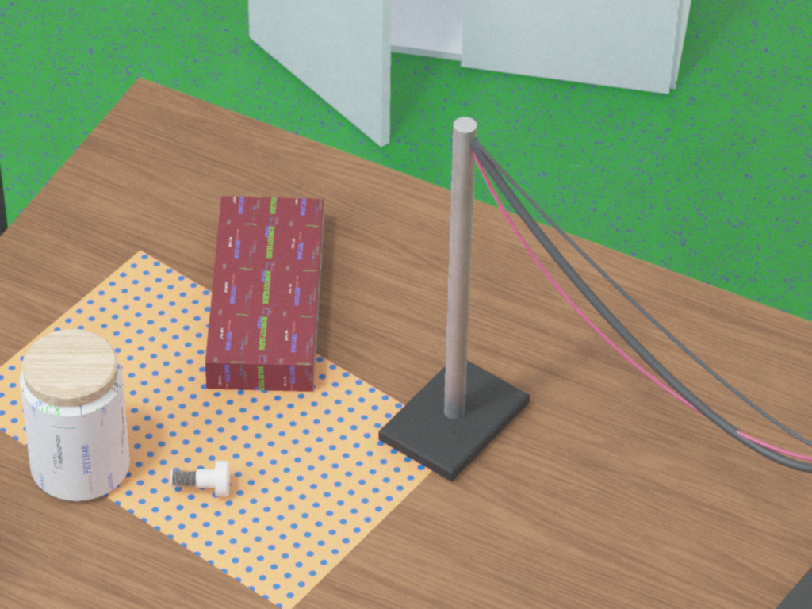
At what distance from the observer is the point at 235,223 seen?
270.1 centimetres

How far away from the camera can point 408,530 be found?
249.7 centimetres

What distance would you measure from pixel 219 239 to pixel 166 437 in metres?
0.216

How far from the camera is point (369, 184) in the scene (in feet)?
9.161

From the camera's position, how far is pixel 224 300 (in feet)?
8.634

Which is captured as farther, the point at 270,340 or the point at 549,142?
the point at 549,142

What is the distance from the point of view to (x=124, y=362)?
262.7cm

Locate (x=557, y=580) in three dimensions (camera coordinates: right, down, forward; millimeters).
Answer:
(128, 232, 2462)

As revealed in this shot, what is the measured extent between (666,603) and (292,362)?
398 millimetres

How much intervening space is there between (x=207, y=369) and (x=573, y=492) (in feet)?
1.122

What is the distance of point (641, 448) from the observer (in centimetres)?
256.5

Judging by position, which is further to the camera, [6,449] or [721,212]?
[721,212]

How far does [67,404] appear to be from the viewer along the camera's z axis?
95.40 inches

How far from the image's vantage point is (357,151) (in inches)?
153.48

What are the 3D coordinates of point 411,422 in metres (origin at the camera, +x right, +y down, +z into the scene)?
(0.005, 0.103, 2.562)

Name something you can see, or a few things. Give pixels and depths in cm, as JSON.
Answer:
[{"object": "bolt", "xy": [204, 478], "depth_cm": 250.6}, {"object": "jar", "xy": [74, 415], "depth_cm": 242.9}]

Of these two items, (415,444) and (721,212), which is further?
(721,212)

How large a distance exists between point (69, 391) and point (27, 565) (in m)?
0.160
